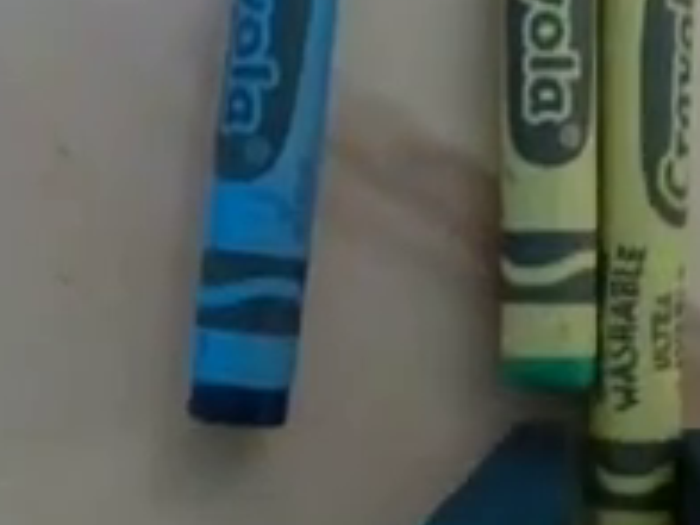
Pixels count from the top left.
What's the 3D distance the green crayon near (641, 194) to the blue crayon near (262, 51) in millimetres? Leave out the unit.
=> 35
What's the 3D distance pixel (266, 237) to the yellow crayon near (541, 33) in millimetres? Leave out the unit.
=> 29
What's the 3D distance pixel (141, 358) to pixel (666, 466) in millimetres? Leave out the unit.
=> 48
